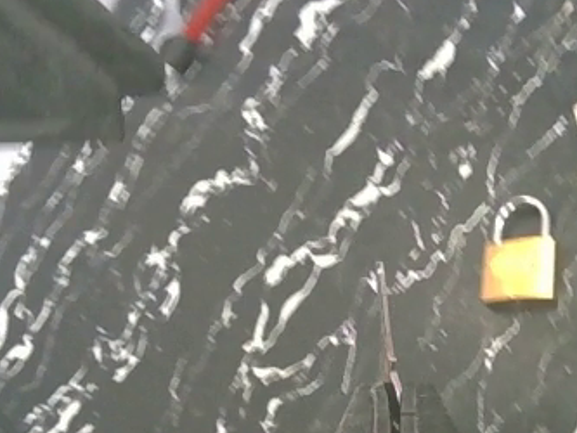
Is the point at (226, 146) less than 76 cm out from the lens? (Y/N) Y
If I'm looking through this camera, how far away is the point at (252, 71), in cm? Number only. 57.0
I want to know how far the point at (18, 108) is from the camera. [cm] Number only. 17.1
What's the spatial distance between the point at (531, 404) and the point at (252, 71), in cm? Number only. 33.4
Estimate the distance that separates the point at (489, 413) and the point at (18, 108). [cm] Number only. 25.6
